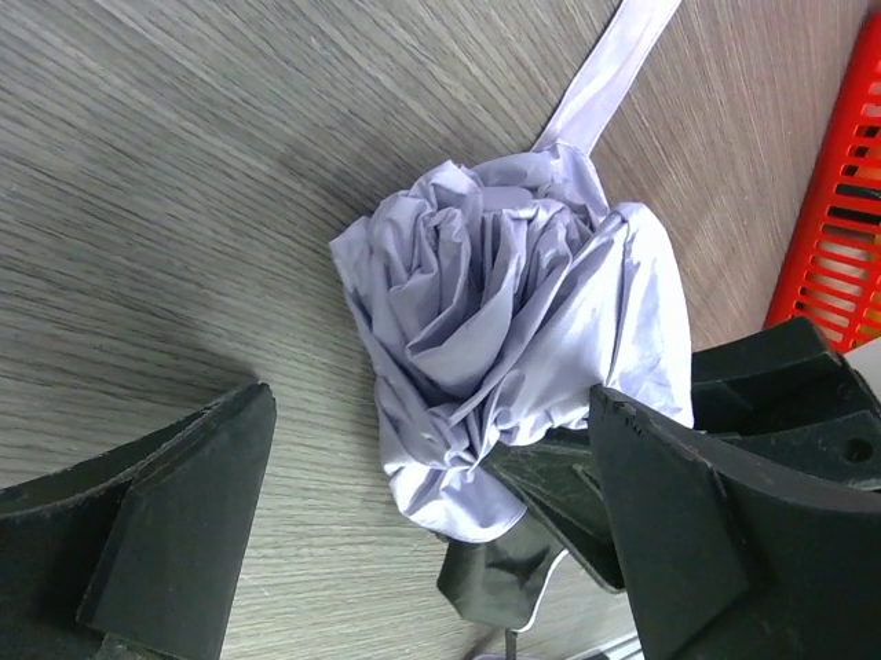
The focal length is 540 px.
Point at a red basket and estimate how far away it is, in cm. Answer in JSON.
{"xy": [830, 275], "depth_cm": 43.6}
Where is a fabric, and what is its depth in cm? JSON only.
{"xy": [505, 292], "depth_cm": 12.7}
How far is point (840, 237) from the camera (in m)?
0.423
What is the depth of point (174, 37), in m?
0.107
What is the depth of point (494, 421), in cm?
15.0
